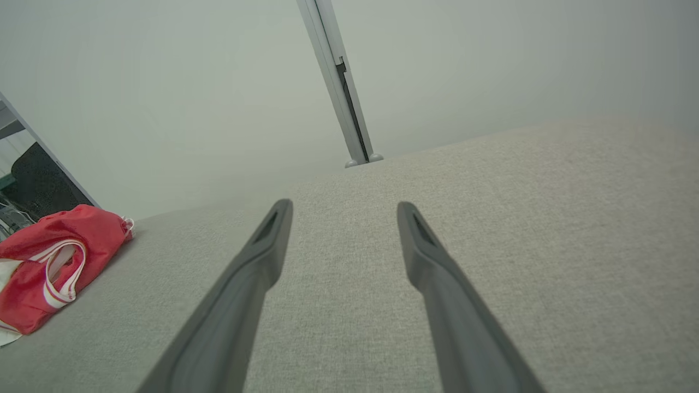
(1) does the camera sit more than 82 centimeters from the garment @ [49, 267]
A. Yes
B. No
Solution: B.
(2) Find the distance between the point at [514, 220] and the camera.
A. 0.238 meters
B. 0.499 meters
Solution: A.
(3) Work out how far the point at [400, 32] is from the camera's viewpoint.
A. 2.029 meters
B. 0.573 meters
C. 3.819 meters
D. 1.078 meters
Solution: B.
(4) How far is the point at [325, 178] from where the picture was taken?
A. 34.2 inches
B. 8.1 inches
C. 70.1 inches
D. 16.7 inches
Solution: D.
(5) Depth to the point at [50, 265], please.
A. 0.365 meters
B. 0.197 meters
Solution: A.
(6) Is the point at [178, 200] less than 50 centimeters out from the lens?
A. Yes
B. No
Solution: B.
